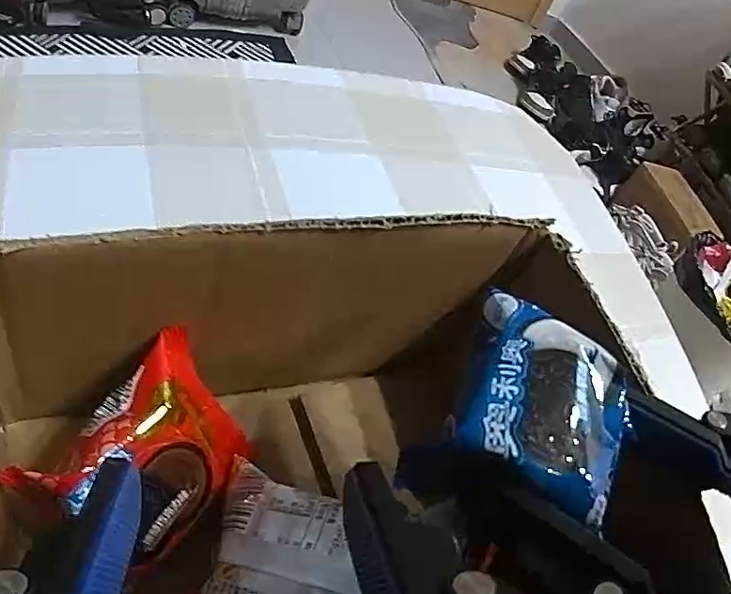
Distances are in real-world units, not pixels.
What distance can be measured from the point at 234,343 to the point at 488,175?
0.266 meters

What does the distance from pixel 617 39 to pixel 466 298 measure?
2.247 m

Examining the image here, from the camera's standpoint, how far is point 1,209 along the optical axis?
0.249 meters

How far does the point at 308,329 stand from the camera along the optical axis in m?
0.211

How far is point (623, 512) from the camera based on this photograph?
186 mm

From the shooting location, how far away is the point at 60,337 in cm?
16.1

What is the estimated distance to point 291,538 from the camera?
155 mm

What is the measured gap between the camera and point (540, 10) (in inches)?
87.46

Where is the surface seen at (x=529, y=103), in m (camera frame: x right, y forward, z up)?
(0.525, 1.671, 0.591)

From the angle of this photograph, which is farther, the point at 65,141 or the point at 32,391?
the point at 65,141

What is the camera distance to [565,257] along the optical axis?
214 millimetres

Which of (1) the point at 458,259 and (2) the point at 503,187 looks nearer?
(1) the point at 458,259

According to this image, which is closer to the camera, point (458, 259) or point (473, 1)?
point (458, 259)

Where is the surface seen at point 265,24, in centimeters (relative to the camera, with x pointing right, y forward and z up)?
(-25.5, 150.4, 78.1)

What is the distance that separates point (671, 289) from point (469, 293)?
94.2 centimetres

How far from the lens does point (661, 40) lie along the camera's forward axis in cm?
179.2

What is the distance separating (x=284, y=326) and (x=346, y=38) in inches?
63.49

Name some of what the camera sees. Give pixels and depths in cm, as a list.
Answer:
- open cardboard box (258, 291): 18.3 cm
- red snack pack (155, 432): 16.4 cm
